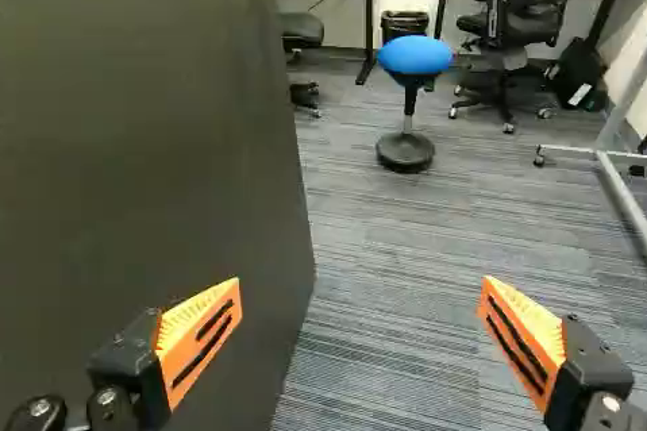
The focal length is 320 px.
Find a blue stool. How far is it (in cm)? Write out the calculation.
Position in the image: (413, 60)
Edges: (412, 171), (415, 36)
Size in the image = √((415 - 412)² + (171 - 36)²) = 135 px
Actual size ≈ 60.8 cm
Distance = focal length × actual size / size in the image = 320 × 60.8 / 135 = 144.1 cm
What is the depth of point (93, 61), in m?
0.280
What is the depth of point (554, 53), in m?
2.529
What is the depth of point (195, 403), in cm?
49.2
